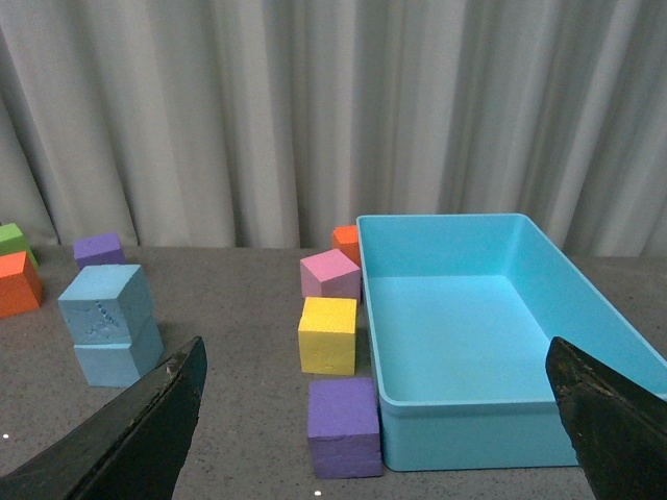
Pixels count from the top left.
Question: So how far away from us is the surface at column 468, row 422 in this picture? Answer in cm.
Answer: roughly 31.9 centimeters

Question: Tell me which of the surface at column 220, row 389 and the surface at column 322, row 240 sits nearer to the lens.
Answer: the surface at column 220, row 389

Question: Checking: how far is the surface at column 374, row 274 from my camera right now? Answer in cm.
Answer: roughly 62.5 centimeters

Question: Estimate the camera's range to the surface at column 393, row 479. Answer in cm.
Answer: roughly 35.6 centimeters

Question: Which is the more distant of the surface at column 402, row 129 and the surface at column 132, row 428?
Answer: the surface at column 402, row 129

